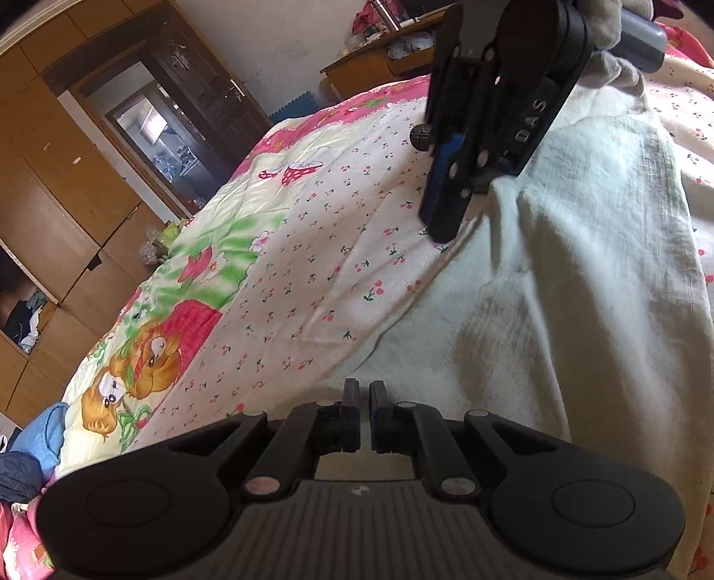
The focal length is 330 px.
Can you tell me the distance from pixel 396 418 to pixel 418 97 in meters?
0.697

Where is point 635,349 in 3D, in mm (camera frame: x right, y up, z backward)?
(135, -20, -120)

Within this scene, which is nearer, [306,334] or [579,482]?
[579,482]

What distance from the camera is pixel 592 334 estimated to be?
13.7 centimetres

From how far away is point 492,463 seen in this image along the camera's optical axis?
68 mm

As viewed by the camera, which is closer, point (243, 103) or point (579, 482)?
point (579, 482)

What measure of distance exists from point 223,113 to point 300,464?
2.858 m

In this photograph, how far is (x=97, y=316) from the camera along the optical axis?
1524 mm

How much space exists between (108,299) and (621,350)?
217.1 cm

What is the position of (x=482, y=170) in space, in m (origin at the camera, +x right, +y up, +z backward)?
(0.062, 0.070, -0.150)

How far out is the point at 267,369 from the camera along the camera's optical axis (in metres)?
0.278

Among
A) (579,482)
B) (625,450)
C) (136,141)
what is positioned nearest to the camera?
(579,482)

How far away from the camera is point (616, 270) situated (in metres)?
0.153

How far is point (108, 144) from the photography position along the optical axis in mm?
1788

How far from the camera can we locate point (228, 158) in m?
2.683

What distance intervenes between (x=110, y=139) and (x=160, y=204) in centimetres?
75.7

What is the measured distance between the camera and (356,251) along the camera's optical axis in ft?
1.038

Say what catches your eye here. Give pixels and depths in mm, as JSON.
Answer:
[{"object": "bed", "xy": [313, 250], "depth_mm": 366}]
